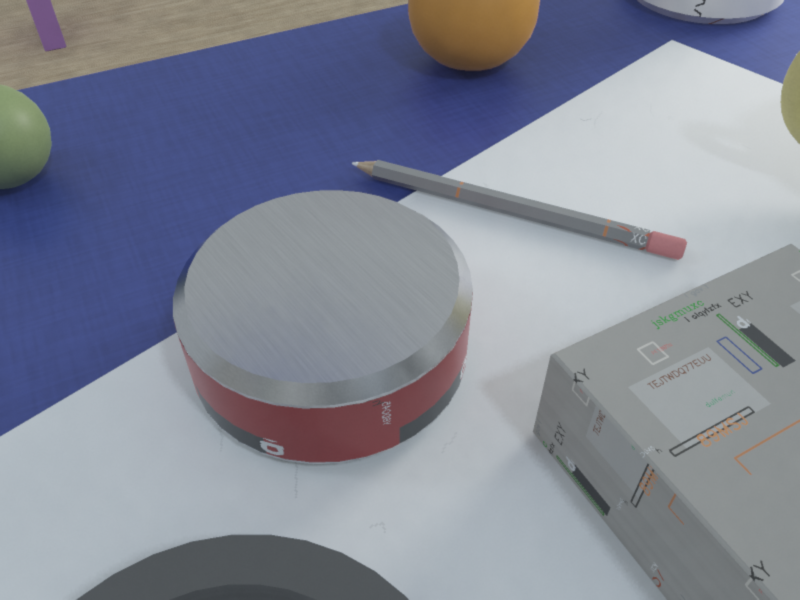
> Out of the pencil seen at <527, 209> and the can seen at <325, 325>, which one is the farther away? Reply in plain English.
In this photo, of the pencil seen at <527, 209> and the can seen at <325, 325>, the more distant one is the pencil.
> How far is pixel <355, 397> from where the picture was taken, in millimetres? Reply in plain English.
The distance between the lens and pixel <355, 397> is 182 mm.
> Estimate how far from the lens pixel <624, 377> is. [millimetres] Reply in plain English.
The z-distance from the camera to pixel <624, 377> is 180 mm.
